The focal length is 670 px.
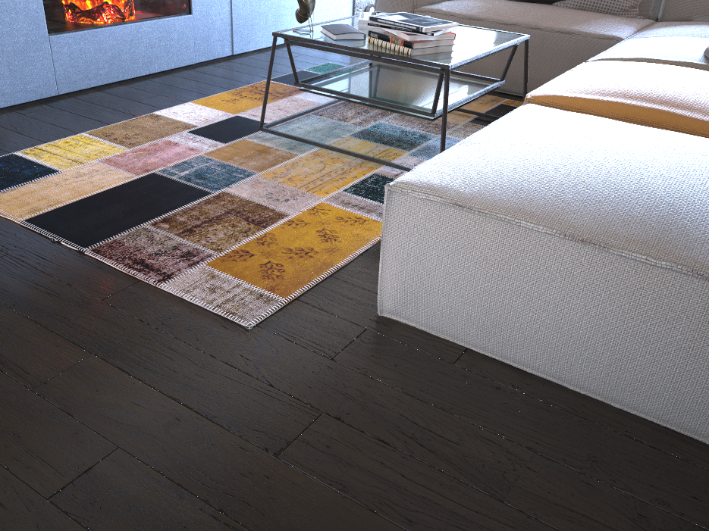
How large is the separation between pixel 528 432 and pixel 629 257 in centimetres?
39

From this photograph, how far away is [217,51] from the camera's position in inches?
151

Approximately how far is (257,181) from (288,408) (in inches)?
45.6

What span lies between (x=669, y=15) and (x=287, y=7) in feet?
7.26

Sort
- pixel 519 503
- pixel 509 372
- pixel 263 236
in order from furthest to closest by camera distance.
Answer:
1. pixel 263 236
2. pixel 509 372
3. pixel 519 503

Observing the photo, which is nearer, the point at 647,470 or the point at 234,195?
the point at 647,470

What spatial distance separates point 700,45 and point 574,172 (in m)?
1.66

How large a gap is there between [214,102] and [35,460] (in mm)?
2228

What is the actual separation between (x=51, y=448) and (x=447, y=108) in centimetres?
164

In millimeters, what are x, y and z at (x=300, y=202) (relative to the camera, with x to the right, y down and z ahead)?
(-176, -205, 2190)

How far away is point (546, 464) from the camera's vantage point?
1.25 metres

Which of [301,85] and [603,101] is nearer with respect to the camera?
[603,101]

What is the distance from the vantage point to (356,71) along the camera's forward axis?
300 centimetres

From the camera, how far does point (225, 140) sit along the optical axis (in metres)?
2.67

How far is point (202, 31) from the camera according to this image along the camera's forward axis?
3.70 metres

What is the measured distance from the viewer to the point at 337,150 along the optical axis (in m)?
2.58

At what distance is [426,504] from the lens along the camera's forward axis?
1.15 metres

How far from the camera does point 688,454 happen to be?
1294 millimetres

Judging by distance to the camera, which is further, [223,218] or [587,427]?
[223,218]

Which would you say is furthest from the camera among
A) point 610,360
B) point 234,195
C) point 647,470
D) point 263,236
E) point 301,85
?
point 301,85

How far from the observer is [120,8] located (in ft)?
10.6

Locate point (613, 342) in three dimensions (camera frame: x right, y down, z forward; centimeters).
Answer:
(50, 15, 132)

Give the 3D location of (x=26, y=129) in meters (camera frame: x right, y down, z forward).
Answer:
(-1.32, -0.55, 2.68)
